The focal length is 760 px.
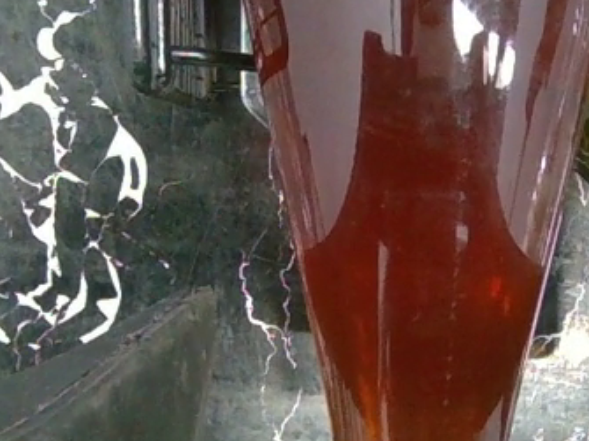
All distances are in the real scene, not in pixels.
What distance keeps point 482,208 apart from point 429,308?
0.057ft

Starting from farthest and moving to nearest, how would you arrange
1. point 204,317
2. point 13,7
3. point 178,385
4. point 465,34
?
point 13,7 → point 204,317 → point 178,385 → point 465,34

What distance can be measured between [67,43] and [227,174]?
2.57 inches

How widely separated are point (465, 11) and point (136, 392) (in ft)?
0.237

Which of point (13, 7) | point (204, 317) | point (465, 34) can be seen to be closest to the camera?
point (465, 34)

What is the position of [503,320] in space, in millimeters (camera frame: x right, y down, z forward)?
(33, 16, 118)

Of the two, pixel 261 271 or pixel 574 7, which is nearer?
pixel 574 7

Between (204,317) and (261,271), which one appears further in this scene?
(261,271)

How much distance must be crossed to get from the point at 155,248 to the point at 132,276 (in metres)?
0.012

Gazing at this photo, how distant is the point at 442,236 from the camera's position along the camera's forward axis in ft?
0.368

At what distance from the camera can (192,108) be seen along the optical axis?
10.37 inches

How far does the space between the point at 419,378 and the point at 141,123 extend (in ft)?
0.560

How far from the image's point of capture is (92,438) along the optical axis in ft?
0.332

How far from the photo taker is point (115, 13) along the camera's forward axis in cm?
25.8

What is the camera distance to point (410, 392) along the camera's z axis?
118mm

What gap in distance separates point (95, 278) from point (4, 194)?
39 mm

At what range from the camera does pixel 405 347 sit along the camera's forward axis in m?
0.117

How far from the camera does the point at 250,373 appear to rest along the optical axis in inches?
10.84

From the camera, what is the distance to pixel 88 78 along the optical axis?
0.854 ft

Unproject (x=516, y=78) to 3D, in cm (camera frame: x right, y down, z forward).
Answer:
(3.3, -2.1, 10.8)

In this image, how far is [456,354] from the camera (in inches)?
4.59

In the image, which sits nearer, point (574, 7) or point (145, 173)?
point (574, 7)

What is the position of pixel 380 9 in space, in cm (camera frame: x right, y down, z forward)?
(1.2, -3.0, 10.6)
